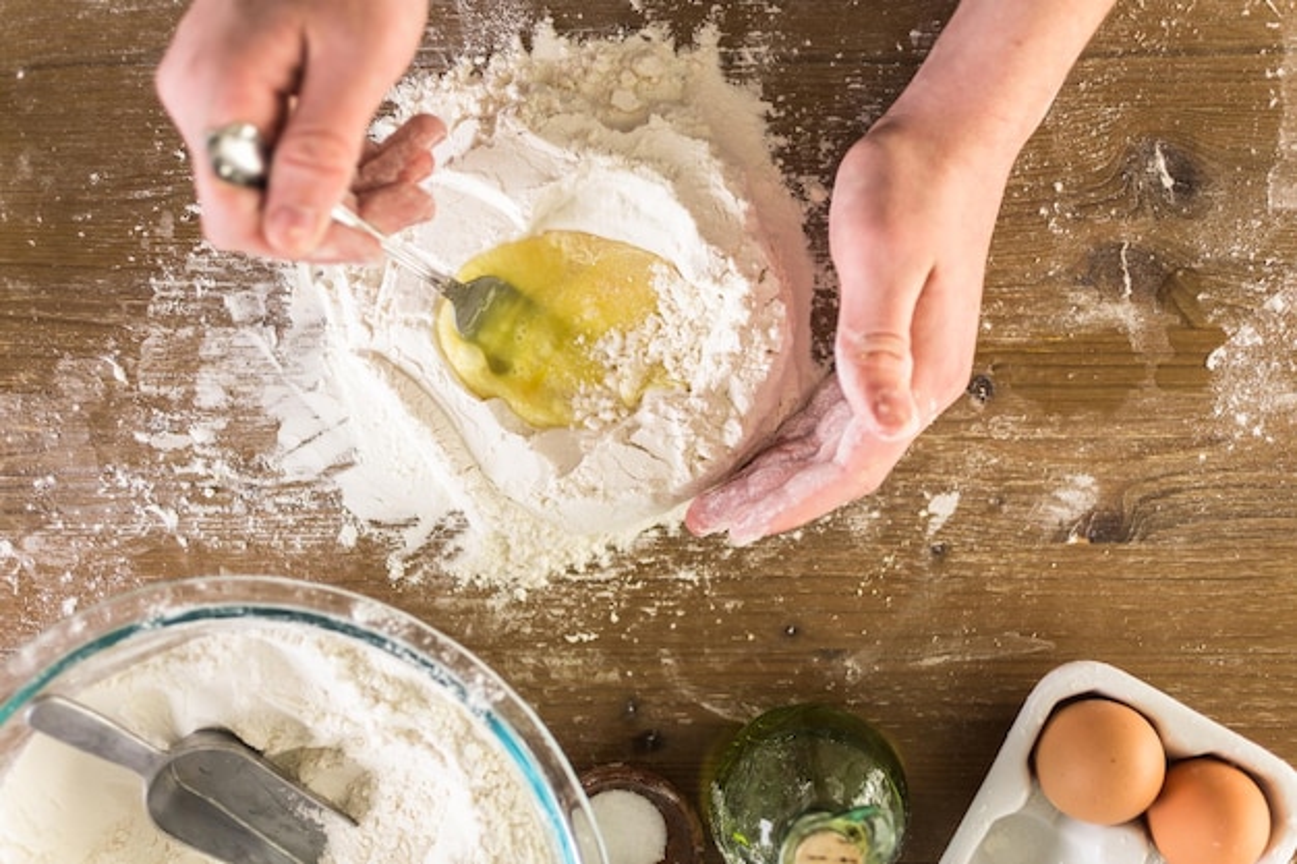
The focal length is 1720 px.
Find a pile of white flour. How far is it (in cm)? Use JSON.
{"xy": [614, 185], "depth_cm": 68.4}
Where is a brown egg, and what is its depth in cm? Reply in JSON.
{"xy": [1101, 761], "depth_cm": 66.2}
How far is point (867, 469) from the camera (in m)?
0.658
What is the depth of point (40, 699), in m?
0.623
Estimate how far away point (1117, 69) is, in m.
0.705
